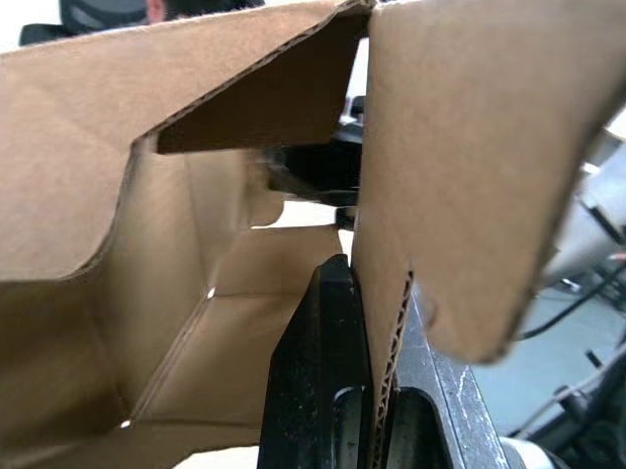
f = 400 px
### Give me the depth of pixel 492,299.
I'd say 4.3 centimeters.

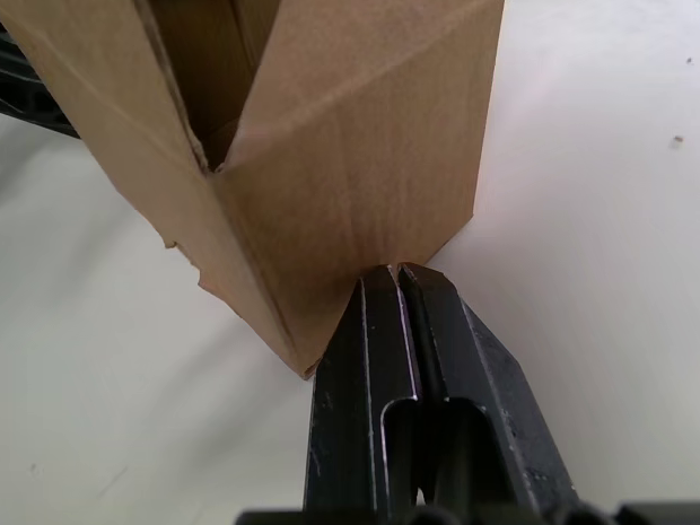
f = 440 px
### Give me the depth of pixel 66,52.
I'd say 8.1 centimeters.

